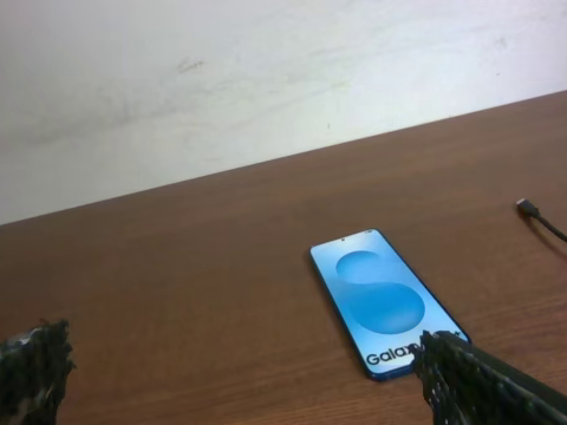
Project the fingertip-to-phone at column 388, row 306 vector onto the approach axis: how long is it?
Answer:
That'd be 17.5 cm.
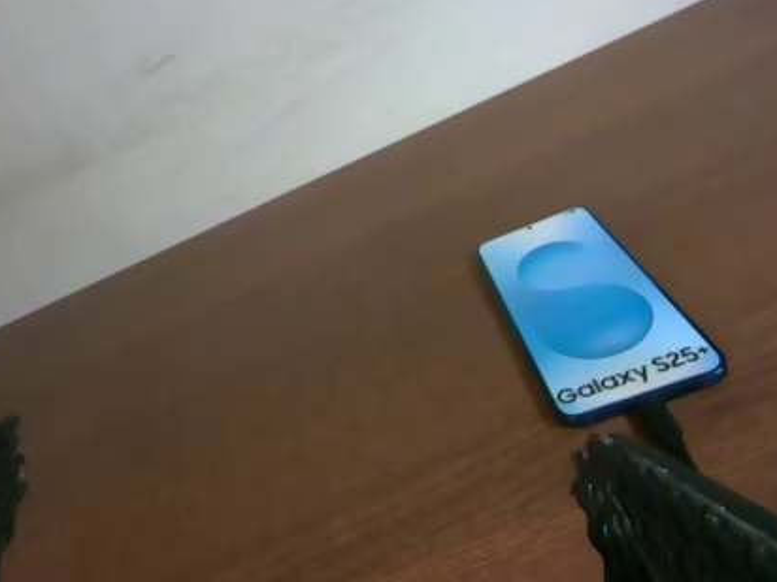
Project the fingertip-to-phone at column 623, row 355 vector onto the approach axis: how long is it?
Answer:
That'd be 16.9 cm.
